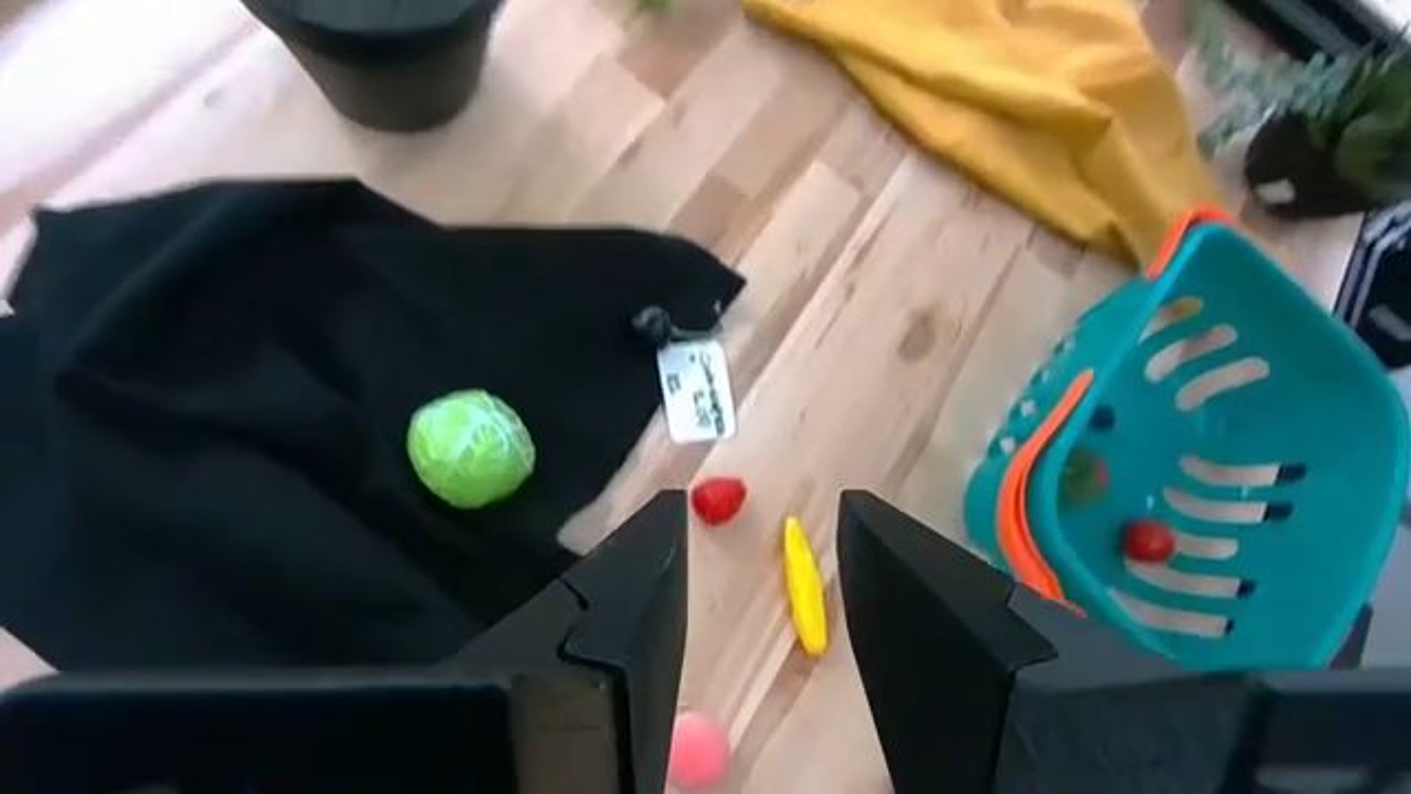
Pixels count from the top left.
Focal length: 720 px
> Along whichever side is longest, how long is the white tag in cm?
5.3
> is the white tag over 1 centimetre wide
yes
> Which of the white tag and the black cloth is at the front, depth-wise?
black cloth
> Estimate the distance from the camera to the lime-green ball. Give it in cm.
29.5
